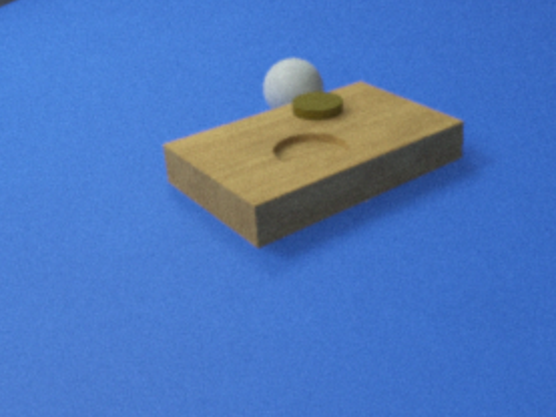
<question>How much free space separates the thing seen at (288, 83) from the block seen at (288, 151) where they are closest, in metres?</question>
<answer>0.007</answer>
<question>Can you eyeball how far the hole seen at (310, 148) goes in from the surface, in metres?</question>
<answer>0.006</answer>
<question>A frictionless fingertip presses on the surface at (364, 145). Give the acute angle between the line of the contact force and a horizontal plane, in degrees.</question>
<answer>90</answer>
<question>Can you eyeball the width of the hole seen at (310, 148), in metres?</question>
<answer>0.044</answer>
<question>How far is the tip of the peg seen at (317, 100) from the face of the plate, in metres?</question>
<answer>0.007</answer>
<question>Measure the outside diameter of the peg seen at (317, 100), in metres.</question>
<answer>0.033</answer>
